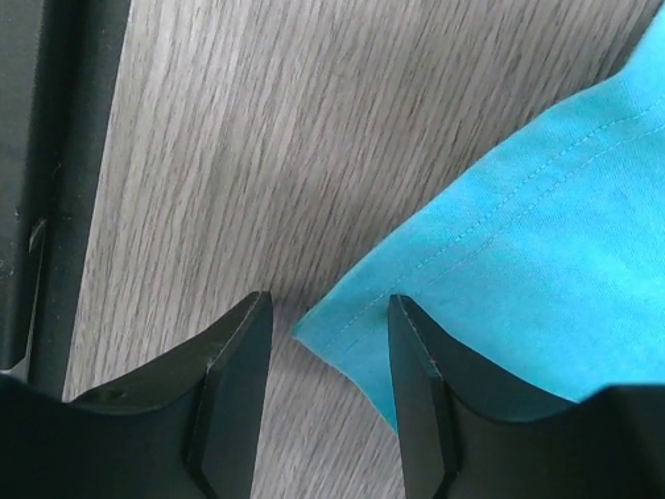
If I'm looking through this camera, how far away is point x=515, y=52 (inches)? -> 4.9 in.
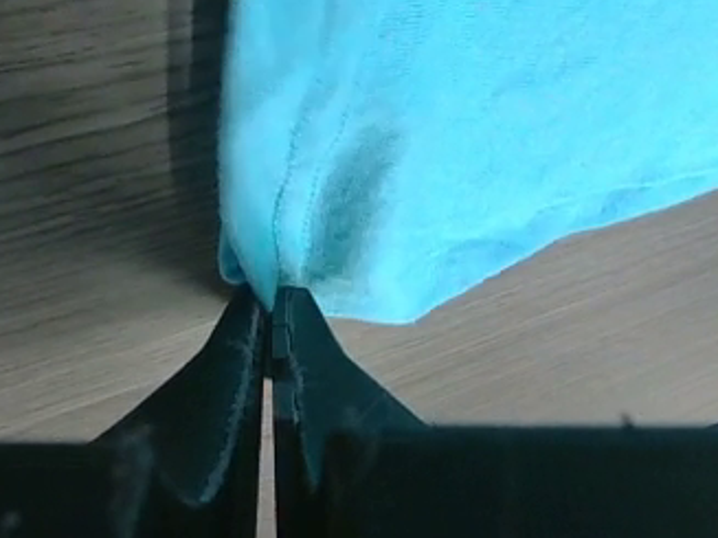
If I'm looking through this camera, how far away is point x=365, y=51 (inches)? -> 4.6 in.
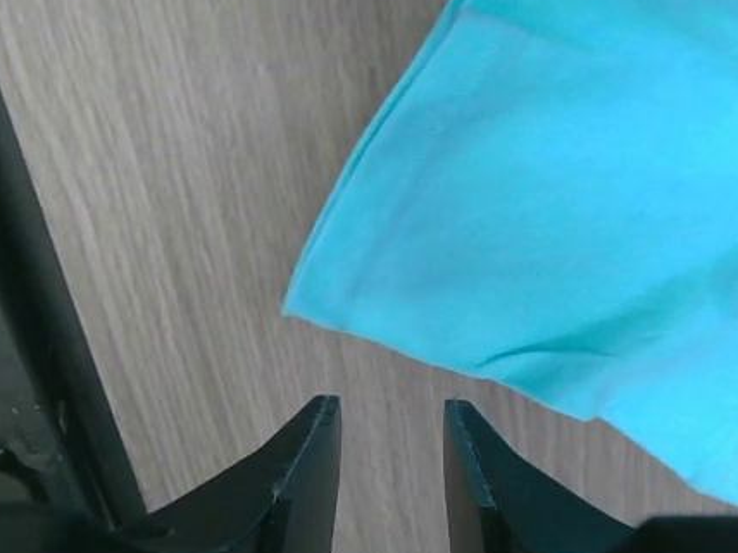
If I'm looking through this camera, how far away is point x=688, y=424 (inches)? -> 9.2 in.
